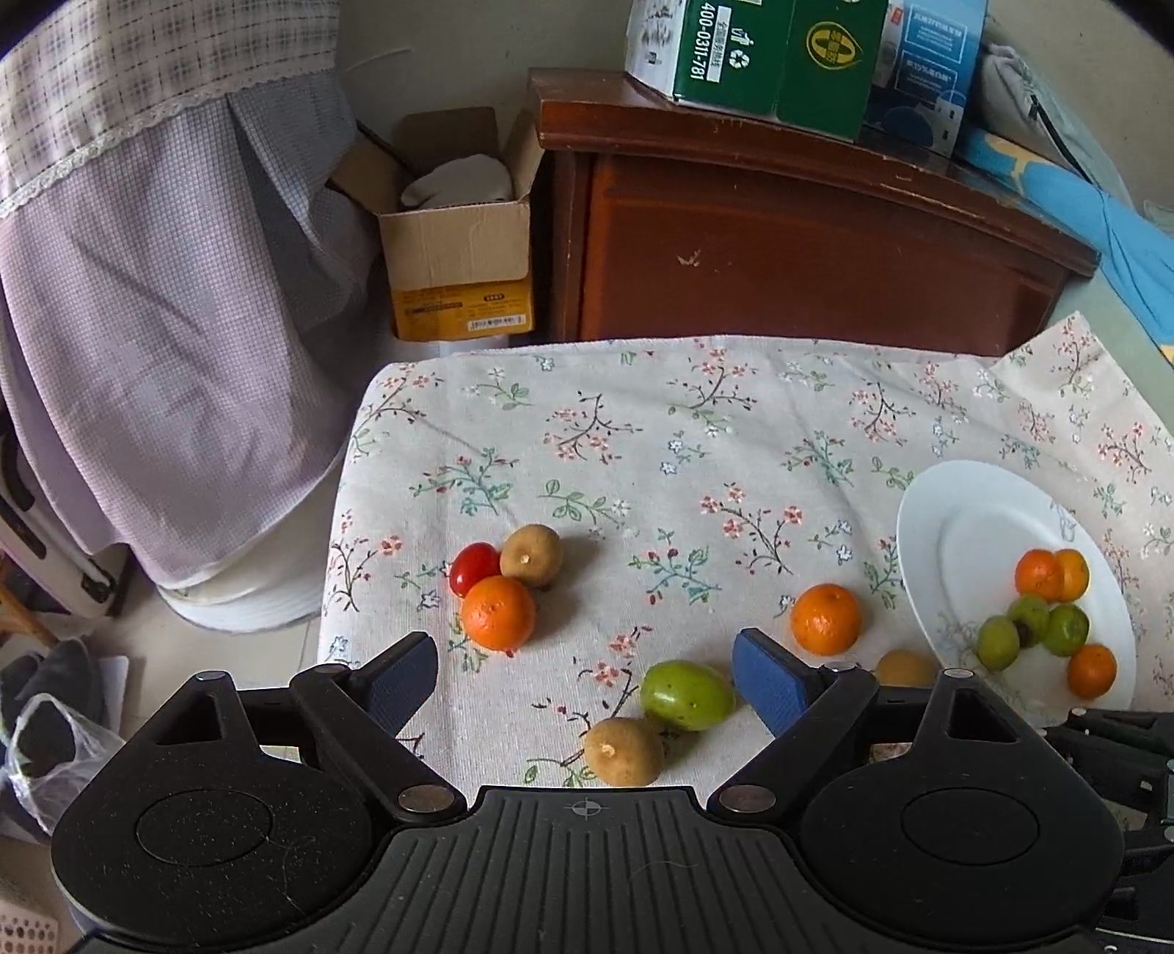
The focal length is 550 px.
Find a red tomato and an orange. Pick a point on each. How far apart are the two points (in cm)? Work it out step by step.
Red tomato: at (478, 561), depth: about 22.8 cm
Orange: at (825, 617), depth: about 21.2 cm
Gap in the image plane: about 14.8 cm
Depth gap = 22.8 - 21.2 = 1.6 cm
Total distance = sqrt(gap in the image plane^2 + depth gap^2) = sqrt(14.8^2 + 1.6^2) = 14.9 cm
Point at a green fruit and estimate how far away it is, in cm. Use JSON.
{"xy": [690, 697], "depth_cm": 18.9}
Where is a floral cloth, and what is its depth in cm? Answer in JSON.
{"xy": [711, 478], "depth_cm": 29.3}
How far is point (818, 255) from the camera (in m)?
0.317
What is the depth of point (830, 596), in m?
0.217
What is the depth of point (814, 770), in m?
0.064
